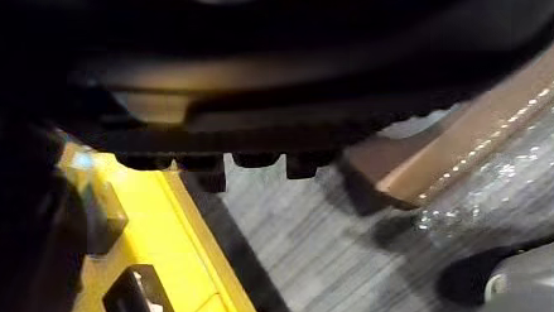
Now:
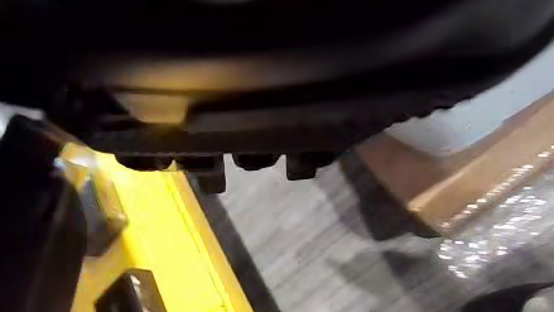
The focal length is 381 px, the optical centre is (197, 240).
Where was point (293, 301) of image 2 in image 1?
[288, 278]
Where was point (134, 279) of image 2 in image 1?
[136, 274]
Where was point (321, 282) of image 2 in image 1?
[312, 258]
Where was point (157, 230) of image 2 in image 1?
[151, 226]
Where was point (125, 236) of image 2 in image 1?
[126, 235]
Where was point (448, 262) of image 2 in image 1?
[427, 230]
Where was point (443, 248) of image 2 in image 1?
[422, 218]
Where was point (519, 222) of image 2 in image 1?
[491, 188]
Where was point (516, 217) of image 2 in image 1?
[489, 184]
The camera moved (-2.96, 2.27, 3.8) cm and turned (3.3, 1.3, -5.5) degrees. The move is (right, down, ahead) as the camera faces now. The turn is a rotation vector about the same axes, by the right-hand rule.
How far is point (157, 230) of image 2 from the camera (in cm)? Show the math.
Match in image 1: (151, 226)
Lens distortion: small
Corrected for the turn = (151, 226) rotated by (-3.3, -1.3, 5.5) degrees = (143, 243)
Parallax in x = 143 - 157 = -14 px
Pixels from centre = 143 - 197 = -54 px
Depth = (focal length * move right - pixels from centre * move ahead) / parallax = (381 * (-2.96) - (-54) * 3.8) / (-14) = (-1127.76 - (-205.2)) / (-14) = -922.56 / (-14) = 65.9 cm
